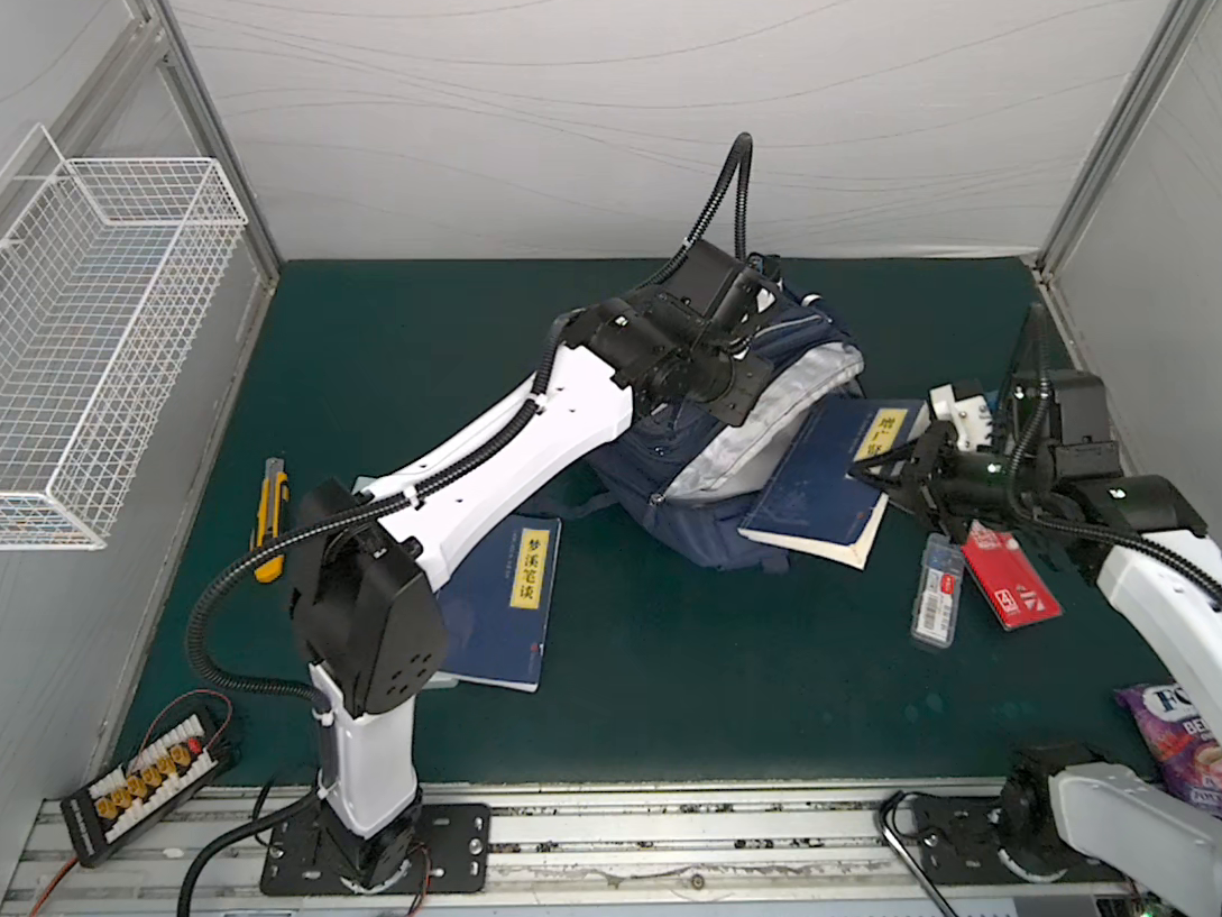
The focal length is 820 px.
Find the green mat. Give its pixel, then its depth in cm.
(330, 337), 115.9 cm
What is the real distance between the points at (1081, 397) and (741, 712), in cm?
46.1
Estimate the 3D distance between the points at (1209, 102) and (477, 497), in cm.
96.2
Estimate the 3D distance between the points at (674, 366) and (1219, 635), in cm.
36.5
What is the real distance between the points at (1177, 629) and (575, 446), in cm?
39.0
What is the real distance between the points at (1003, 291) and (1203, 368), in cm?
42.3
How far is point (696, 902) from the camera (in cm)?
73.0
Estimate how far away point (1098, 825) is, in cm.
60.8
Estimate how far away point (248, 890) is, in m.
0.743
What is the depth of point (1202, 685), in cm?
48.9
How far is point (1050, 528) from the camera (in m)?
0.590
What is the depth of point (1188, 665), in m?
0.499
